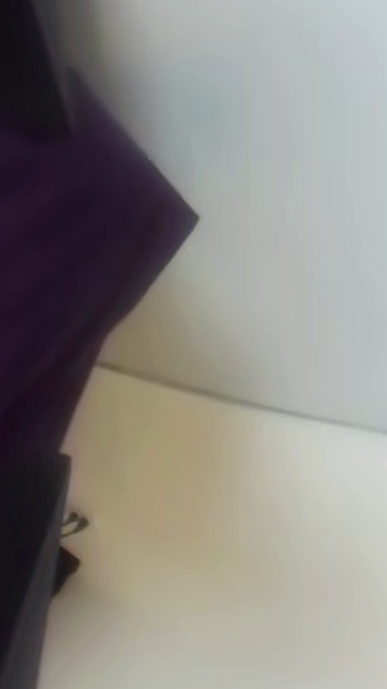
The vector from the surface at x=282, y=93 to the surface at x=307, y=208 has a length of 5.1 inches.
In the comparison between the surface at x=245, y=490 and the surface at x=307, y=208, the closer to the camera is the surface at x=307, y=208.
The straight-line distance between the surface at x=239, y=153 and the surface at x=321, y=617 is 34.6 inches.
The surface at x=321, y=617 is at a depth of 35.3 inches.
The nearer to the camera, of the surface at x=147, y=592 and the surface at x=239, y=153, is the surface at x=239, y=153.
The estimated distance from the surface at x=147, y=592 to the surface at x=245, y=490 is 20.8 inches.
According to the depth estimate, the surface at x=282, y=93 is 18.6 inches from the camera.
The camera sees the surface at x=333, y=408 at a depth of 25.9 inches.
